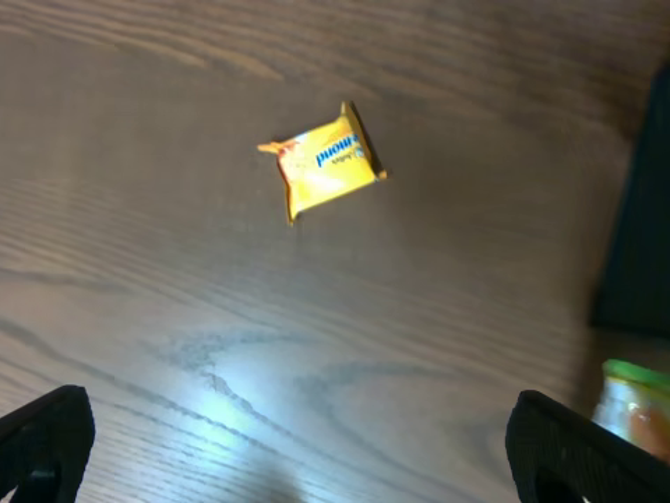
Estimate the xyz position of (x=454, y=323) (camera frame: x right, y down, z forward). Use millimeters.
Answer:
(82, 50, 323)

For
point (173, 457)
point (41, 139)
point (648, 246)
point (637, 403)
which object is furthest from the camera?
point (41, 139)

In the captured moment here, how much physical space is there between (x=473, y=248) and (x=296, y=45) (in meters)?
0.199

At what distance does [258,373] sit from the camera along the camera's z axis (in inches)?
12.78

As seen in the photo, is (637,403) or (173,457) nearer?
(637,403)

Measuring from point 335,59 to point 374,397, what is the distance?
0.248 meters

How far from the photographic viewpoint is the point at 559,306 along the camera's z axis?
0.321 meters

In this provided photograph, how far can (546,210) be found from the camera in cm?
32.6

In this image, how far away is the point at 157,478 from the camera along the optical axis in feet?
1.053

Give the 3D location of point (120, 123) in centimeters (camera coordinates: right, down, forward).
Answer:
(-16.8, -10.0, 34.2)

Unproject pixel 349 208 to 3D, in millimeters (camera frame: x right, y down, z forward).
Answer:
(10, -31, 331)

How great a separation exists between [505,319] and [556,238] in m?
0.066

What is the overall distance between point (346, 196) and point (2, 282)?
279 millimetres

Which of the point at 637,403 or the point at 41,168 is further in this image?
the point at 41,168

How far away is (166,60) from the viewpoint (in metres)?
0.344

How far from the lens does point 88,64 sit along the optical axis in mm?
346

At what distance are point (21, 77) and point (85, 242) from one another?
150 mm

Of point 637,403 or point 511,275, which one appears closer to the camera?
point 637,403

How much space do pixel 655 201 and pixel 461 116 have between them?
0.131 metres

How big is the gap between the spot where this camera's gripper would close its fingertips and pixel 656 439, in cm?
22.8

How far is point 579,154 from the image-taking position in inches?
12.92

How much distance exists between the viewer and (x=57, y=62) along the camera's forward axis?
1.139 ft

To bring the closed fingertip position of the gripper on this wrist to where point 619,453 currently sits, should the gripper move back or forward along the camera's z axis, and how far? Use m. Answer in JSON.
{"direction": "back", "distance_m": 0.024}

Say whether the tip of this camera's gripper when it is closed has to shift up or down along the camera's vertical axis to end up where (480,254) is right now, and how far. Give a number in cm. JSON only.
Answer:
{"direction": "up", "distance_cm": 3.1}

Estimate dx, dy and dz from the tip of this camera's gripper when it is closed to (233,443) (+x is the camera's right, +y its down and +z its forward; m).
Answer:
(-0.064, 0.105, 0.227)

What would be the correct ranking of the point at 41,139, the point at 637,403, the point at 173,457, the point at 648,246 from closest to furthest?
the point at 637,403
the point at 648,246
the point at 173,457
the point at 41,139

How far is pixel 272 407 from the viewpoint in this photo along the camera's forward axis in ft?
1.058
